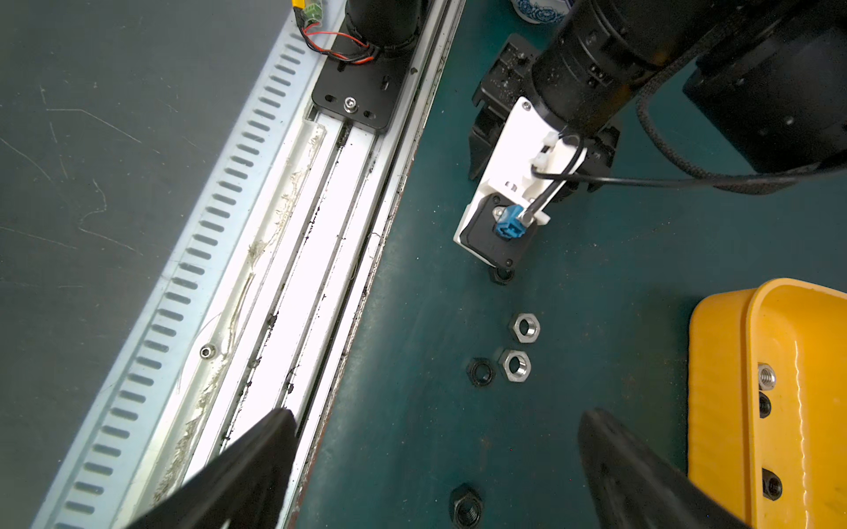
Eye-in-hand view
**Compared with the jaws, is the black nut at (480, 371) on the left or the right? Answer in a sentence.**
To reach the black nut at (480, 371), the hand has to go right.

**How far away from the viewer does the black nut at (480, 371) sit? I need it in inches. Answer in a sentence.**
From the viewpoint of this photo, the black nut at (480, 371) is 10.3 inches away.

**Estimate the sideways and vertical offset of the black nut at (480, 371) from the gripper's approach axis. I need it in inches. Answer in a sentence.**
The in-plane displacement from the gripper axis to the black nut at (480, 371) amounts to 1.6 inches to the right and 4.4 inches down.

